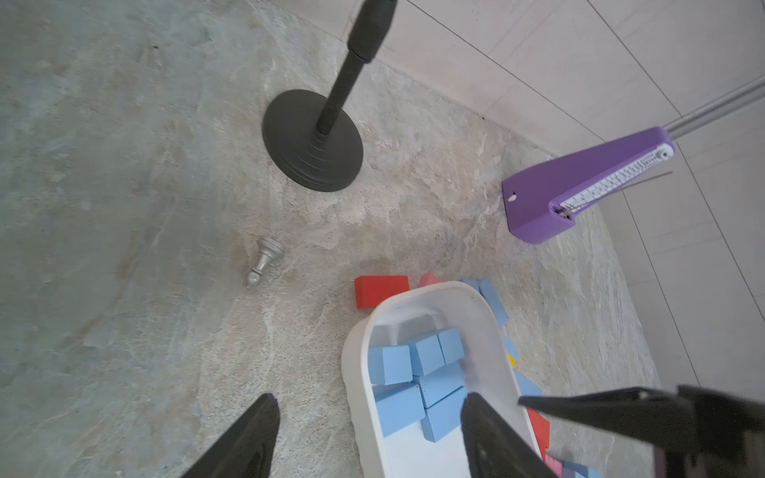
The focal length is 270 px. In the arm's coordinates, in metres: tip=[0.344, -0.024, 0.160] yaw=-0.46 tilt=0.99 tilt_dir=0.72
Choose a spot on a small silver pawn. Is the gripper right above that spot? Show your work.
Small silver pawn: at (265, 261)
Going straight down, the gripper lands at: (279, 388)
Gap right in the image ≈ -0.027 m
Gap up in the image ≈ 0.090 m
Image right, in the arm's axes = (cos(yaw), sin(yaw)) = (cos(-0.46), sin(-0.46)) = (0.896, -0.444)
Image up, in the arm's axes = (-sin(yaw), cos(yaw)) = (0.444, 0.896)
Move = gap right * image right + gap up * image up = -0.027 * (0.896, -0.444) + 0.090 * (0.444, 0.896) = (0.016, 0.093) m
Goal = tip + move = (0.344, -0.024) + (0.016, 0.093) = (0.360, 0.069) m
Length of the move = sqrt(0.016^2 + 0.093^2) = 0.094 m
Lined up (within 0.02 m)? 0.094 >= 0.02, so no
